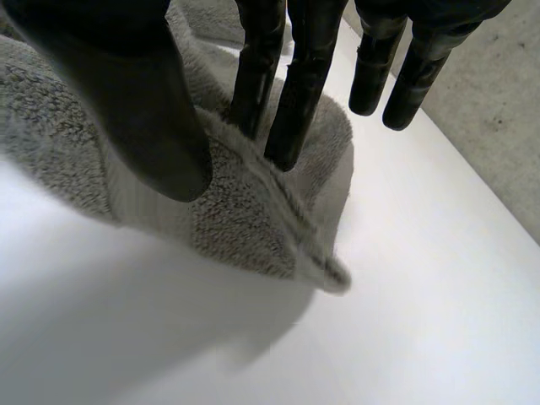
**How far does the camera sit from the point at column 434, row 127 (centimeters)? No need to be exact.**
60 centimeters

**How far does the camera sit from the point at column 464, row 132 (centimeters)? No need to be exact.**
59 centimeters

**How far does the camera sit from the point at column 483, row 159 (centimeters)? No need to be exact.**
58 centimeters

